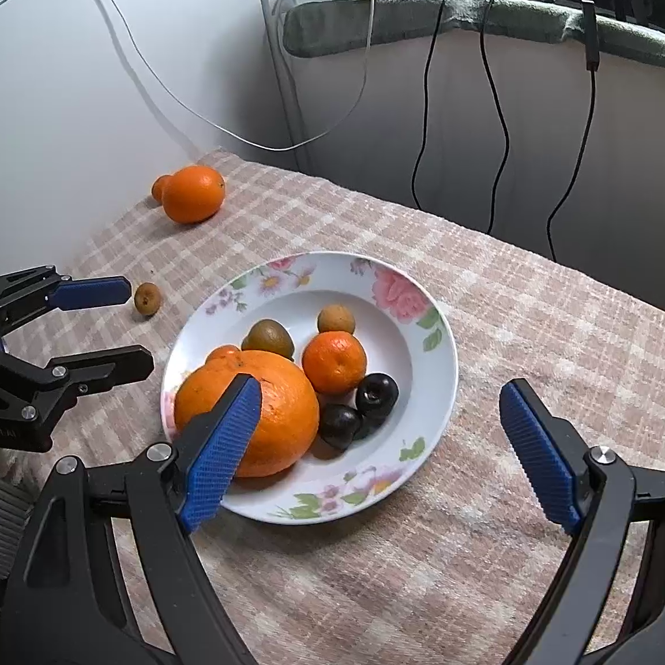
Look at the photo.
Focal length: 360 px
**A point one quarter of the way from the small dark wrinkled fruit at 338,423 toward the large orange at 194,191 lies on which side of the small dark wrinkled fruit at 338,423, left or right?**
left

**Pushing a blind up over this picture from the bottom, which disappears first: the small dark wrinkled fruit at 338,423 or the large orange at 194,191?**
the small dark wrinkled fruit

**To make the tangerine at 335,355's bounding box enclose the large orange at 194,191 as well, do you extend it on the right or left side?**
left

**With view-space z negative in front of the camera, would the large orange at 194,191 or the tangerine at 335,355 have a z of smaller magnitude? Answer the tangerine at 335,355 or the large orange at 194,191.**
the tangerine

